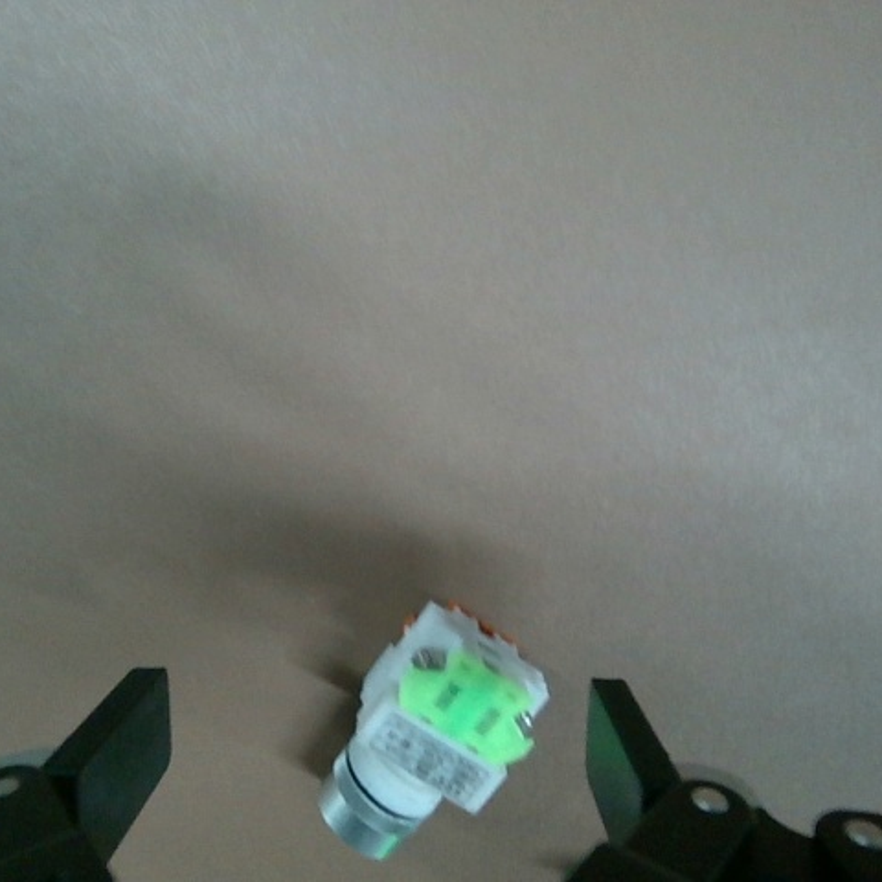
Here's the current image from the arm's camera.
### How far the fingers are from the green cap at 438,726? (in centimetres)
1.5 cm

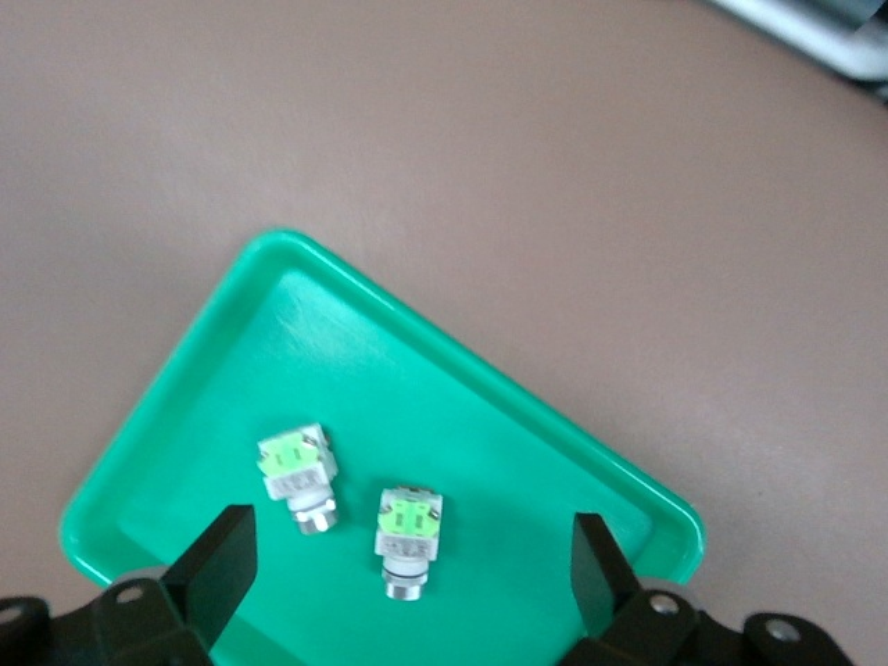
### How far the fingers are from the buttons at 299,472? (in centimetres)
17.7 cm

